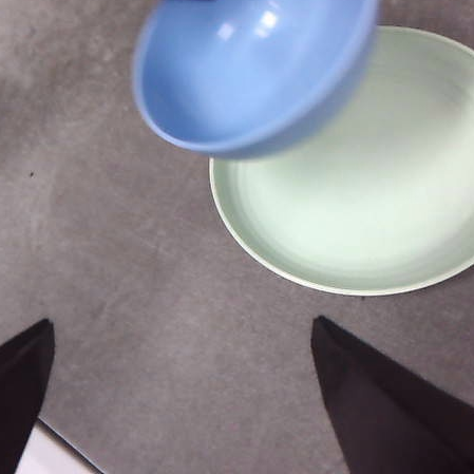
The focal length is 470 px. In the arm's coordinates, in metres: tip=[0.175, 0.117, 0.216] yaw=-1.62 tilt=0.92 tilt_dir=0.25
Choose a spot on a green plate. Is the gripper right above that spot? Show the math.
Green plate: pixel (391, 200)
Spot straight below the gripper: (299, 416)
Offset right in the image ≈ 0.076 m
Offset up in the image ≈ 0.131 m
Image right, in the arm's axes = (cos(yaw), sin(yaw)) = (cos(-1.62), sin(-1.62)) = (-0.049, -0.999)
Image up, in the arm's axes = (-sin(yaw), cos(yaw)) = (0.999, -0.049)
Move = offset right · image right + offset up · image up = 0.076 · (-0.049, -0.999) + 0.131 · (0.999, -0.049) = (0.127, -0.082) m
New position = tip + move = (0.175, 0.117) + (0.127, -0.082) = (0.302, 0.035) m
Distance to move = √(0.127² + (-0.082)²) = 0.151 m
Lined up (within 0.02 m)? 0.151 ≥ 0.02, so no
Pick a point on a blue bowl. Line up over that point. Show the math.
Blue bowl: pixel (243, 70)
Spot straight below the gripper: (299, 416)
Offset right in the image ≈ 0.001 m
Offset up in the image ≈ 0.190 m
Image right, in the arm's axes = (cos(yaw), sin(yaw)) = (cos(-1.62), sin(-1.62)) = (-0.049, -0.999)
Image up, in the arm's axes = (-sin(yaw), cos(yaw)) = (0.999, -0.049)
Move = offset right · image right + offset up · image up = 0.001 · (-0.049, -0.999) + 0.190 · (0.999, -0.049) = (0.190, -0.010) m
New position = tip + move = (0.175, 0.117) + (0.190, -0.010) = (0.365, 0.107) m
Distance to move = √(0.190² + (-0.010)²) = 0.190 m
Lined up already (within 0.02 m)? 0.190 ≥ 0.02, so no
